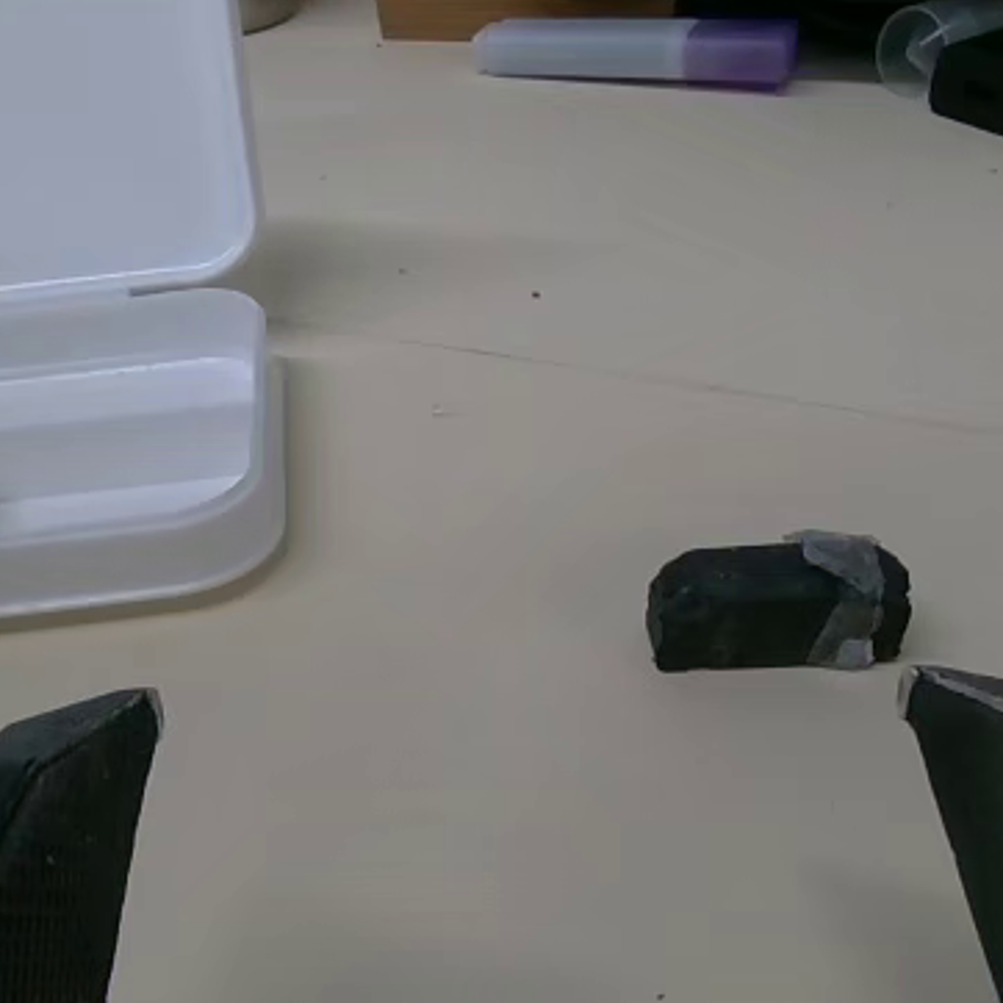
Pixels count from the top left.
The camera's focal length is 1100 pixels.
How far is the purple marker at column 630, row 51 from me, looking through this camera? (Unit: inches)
~15.3 inches
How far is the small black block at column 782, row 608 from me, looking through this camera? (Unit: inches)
~6.8 inches
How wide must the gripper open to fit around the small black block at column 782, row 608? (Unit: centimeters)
~2.0 centimeters
